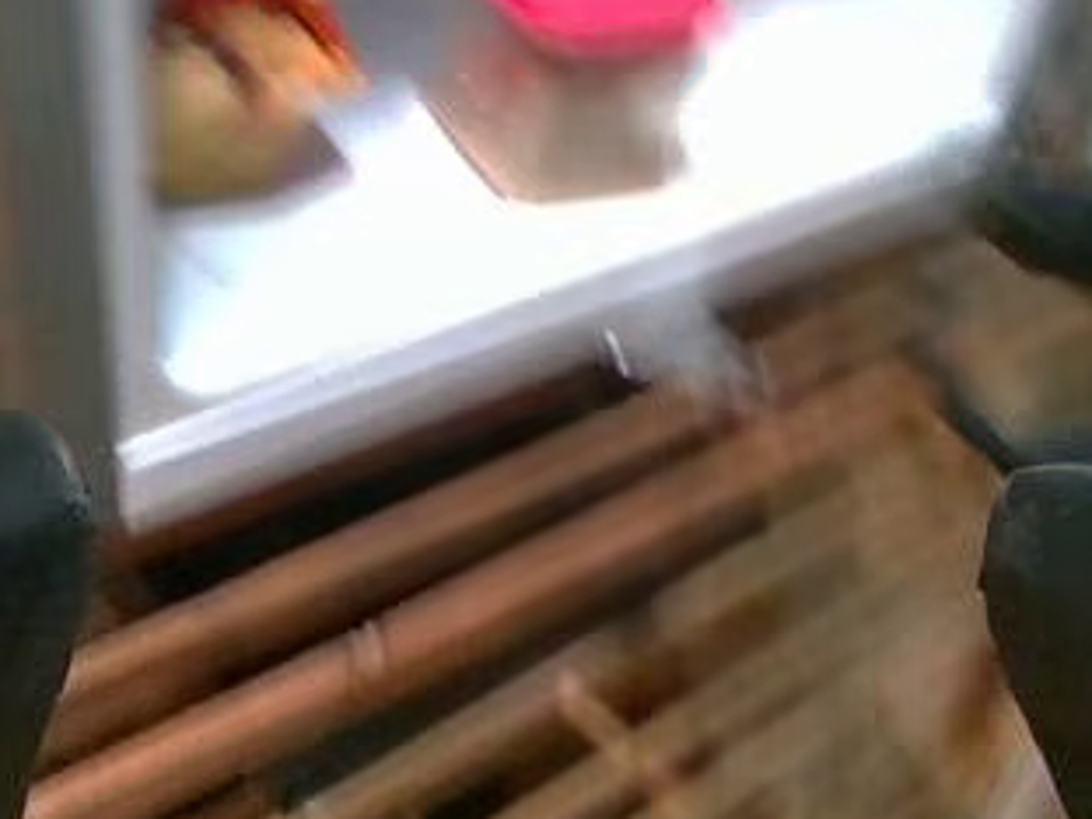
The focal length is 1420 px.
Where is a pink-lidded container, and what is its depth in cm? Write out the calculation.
Location: (554, 92)
Edge pixels: (458, 41), (693, 51)
Apparent size = sqrt((693 - 458)**2 + (51 - 41)**2) = 235 px
Actual size ~ 7.3 cm
Depth = focal length * actual size / apparent size = 1420 * 7.3 / 235 = 44.1 cm
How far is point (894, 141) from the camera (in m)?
0.506
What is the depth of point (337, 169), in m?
0.438
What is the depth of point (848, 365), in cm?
46.1
